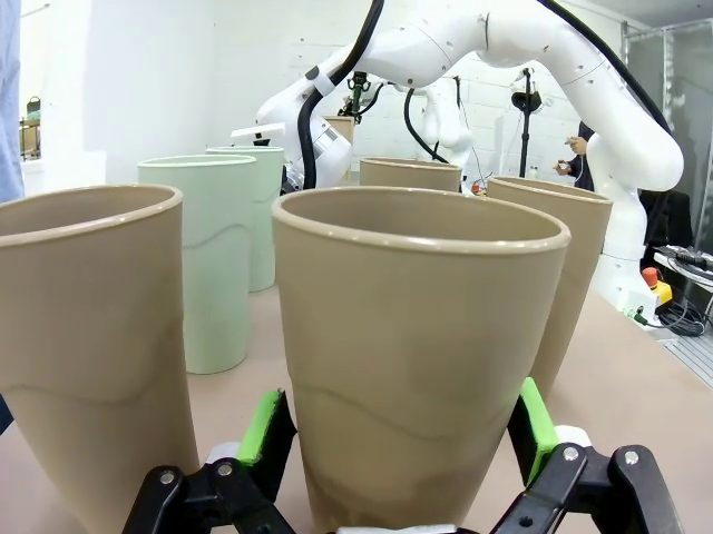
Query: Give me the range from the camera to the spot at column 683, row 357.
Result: Approximately 23.4 in.
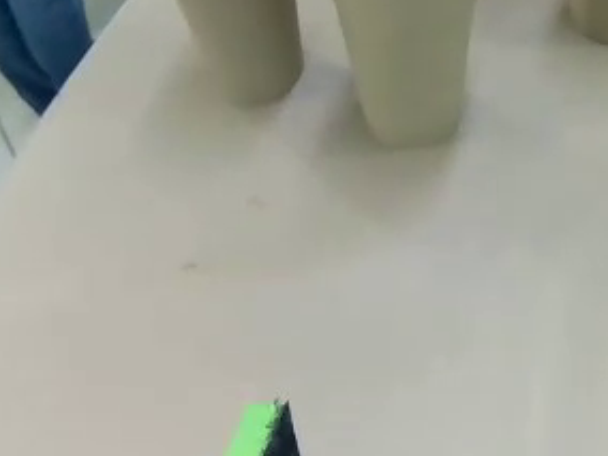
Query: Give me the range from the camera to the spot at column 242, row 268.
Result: Approximately 18.7 in.
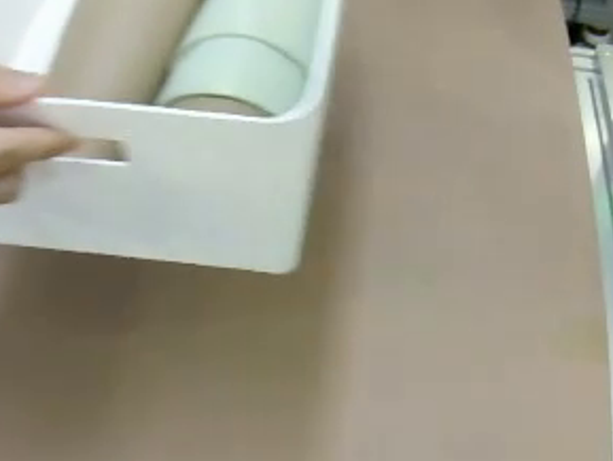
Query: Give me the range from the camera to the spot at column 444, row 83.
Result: Approximately 31.1 in.
